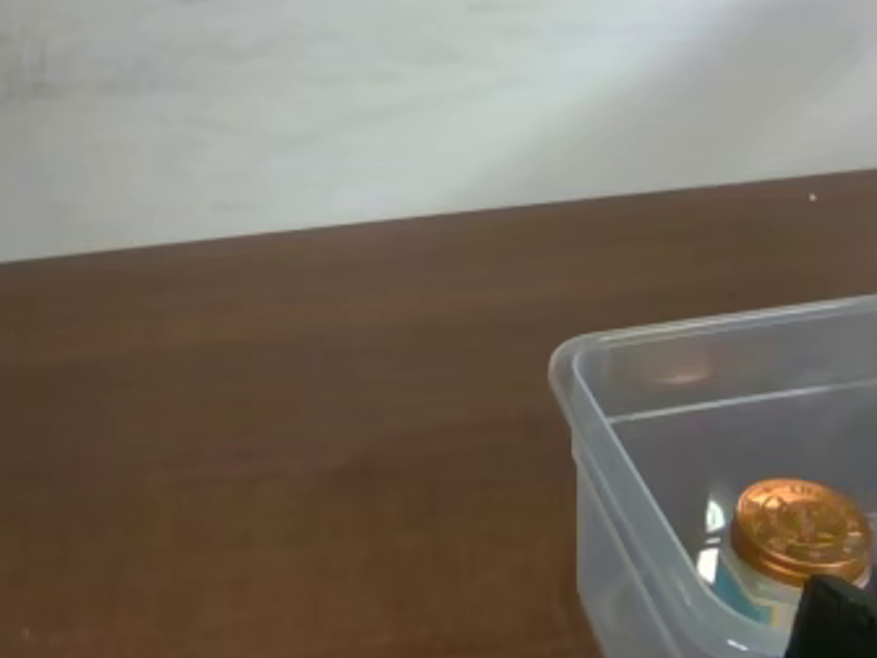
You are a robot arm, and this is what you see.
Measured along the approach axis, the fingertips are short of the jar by 13.4 cm.
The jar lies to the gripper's right.
